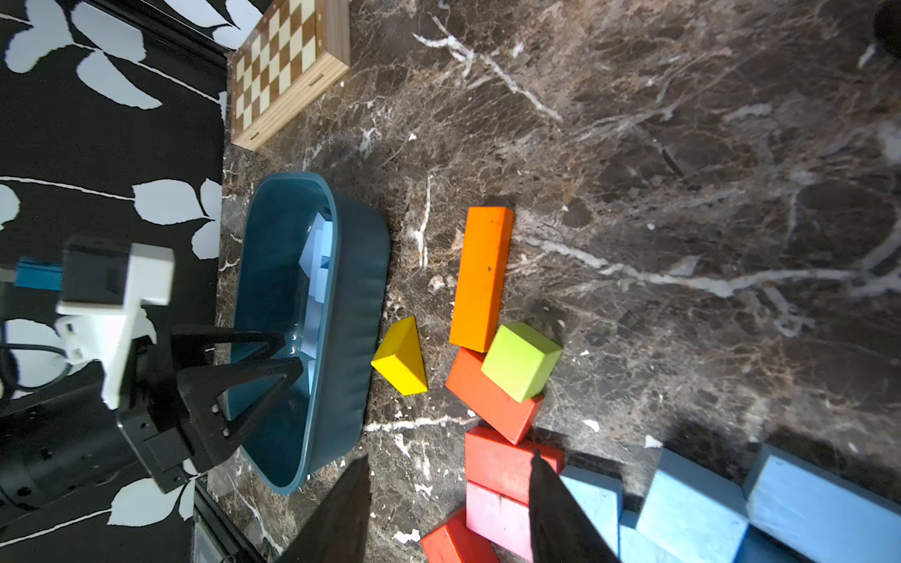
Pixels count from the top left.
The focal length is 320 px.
Operator: With image rows numbered from the top starting at zero, is the row number of the light blue block at x=596, y=489 smaller than that of the lime-green cube at x=521, y=358?
Robot: no
Operator: With a gradient filter shading the lower part of the frame, which of the lime-green cube at x=521, y=358 or the light blue block at x=596, y=489 receives heavier shading?
Robot: the light blue block
Operator: With pixel columns counted from the left edge, is the centre column minus the light blue block at x=596, y=489's column negative or positive?
Robot: negative
